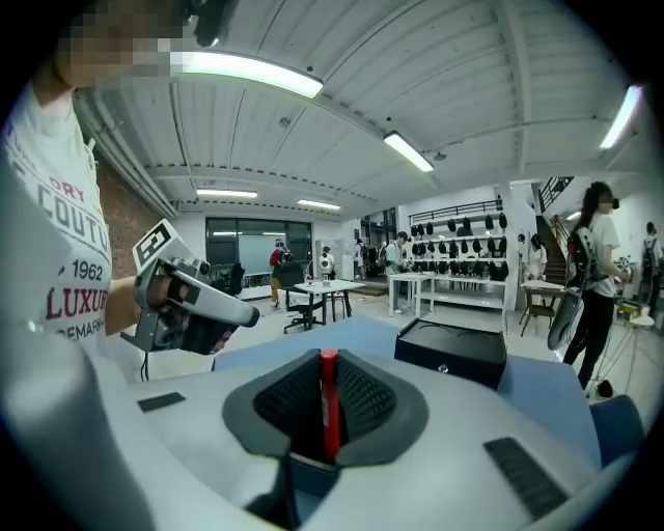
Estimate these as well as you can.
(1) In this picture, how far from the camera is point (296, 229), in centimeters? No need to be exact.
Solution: 453 cm.
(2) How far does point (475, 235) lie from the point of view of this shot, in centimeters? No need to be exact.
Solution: 219 cm.
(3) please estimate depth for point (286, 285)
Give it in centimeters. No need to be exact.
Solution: 234 cm.
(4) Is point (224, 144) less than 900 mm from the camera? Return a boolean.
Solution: False
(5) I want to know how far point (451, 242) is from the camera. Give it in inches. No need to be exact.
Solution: 101 in.
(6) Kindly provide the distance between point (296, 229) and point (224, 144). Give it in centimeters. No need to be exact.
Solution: 303 cm.
